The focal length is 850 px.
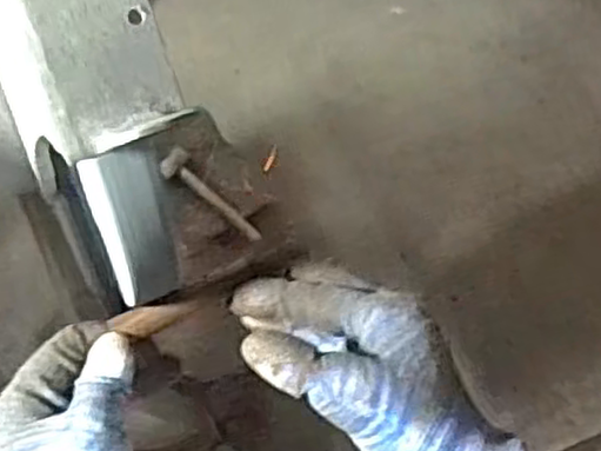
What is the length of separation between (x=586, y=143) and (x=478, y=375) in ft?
1.473

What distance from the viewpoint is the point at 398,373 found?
14.44 inches

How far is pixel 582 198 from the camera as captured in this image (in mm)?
1471

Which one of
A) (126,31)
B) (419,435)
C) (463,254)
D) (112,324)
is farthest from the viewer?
(463,254)

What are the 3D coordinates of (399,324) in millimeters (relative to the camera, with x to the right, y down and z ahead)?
(43, 43, 386)

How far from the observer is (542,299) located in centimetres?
140.4

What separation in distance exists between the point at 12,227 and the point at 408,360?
32.8cm

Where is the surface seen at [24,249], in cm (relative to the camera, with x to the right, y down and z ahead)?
(-19.4, 1.7, 58.5)

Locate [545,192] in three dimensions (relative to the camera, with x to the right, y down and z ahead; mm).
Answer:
(399, -55, 1454)

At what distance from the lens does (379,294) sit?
39.9cm

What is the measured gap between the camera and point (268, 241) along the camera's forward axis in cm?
72.6

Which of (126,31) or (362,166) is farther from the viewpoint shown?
(362,166)

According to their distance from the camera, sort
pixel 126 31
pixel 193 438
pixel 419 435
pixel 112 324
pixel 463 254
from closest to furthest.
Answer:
pixel 126 31 → pixel 419 435 → pixel 112 324 → pixel 193 438 → pixel 463 254

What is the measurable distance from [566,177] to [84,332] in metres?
1.201

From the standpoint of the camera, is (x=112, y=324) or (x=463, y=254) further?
(x=463, y=254)

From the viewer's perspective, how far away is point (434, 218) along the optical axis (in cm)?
141.6

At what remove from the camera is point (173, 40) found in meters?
1.429

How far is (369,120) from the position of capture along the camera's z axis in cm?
145.8

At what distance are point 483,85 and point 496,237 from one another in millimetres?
270

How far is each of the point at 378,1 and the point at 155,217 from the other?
1.230 metres

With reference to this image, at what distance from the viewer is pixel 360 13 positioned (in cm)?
148.7

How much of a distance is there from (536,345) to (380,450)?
1.077m

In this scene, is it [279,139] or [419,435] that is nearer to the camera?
[419,435]
